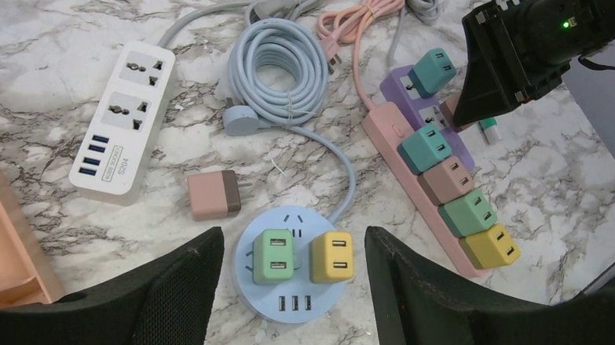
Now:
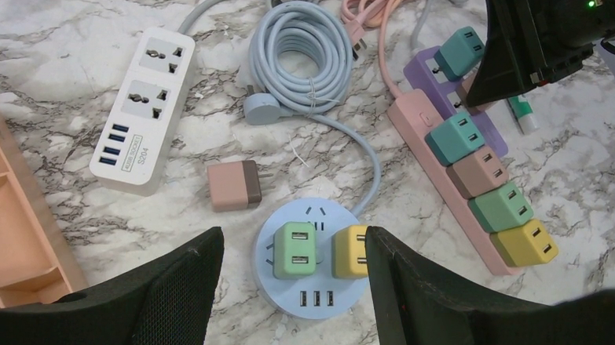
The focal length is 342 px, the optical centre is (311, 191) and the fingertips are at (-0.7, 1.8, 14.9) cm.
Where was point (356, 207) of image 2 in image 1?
[333, 214]
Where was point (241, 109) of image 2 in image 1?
[220, 120]
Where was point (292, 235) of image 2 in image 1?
[270, 242]
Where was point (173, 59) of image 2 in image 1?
[153, 72]
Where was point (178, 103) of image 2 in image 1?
[158, 114]
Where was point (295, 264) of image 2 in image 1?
[274, 269]
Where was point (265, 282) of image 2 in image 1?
[245, 288]
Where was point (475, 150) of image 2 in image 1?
[443, 160]
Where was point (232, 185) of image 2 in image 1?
[212, 195]
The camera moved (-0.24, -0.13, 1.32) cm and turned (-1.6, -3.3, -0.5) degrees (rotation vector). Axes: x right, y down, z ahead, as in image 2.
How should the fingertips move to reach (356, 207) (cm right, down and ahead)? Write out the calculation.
In image 1: (333, 214)
Lens distortion: small
Corrected for the turn = (333, 214) rotated by (1.6, 3.3, 0.5) degrees = (353, 205)
Shift in x = 353 − 356 = -3 px, too small to triangulate
Depth by eye ≈ 34.2 cm
Right of the camera = (x − centre x) × depth ÷ focal length = (356 − 311) × 34.2 ÷ 342 = 4.5 cm
Down from the camera = (y − centre y) × depth ÷ focal length = (207 − 191) × 34.2 ÷ 342 = 1.6 cm
From the fingertips = (right, down, depth) − fingertips = (4.5, 1.6, 34.2) − (-0.7, 1.8, 14.9) = (5.2, -0.2, 19.3) cm
Would closing now pinch that exact spot? no
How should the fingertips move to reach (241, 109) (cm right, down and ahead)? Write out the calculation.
In image 1: (220, 120)
Lens distortion: small
Corrected for the turn = (220, 120) rotated by (1.6, 3.3, 0.5) degrees = (241, 110)
Shift in y = 110 − 109 = 1 px, too small to triangulate
Depth by eye ≈ 35.5 cm
Right of the camera = (x − centre x) × depth ÷ focal length = (241 − 311) × 35.5 ÷ 342 = -7.3 cm
Down from the camera = (y − centre y) × depth ÷ focal length = (109 − 191) × 35.5 ÷ 342 = -8.5 cm
From the fingertips = (right, down, depth) − fingertips = (-7.3, -8.5, 35.5) − (-0.7, 1.8, 14.9) = (-6.6, -10.3, 20.6) cm
Would closing now pinch that exact spot? no
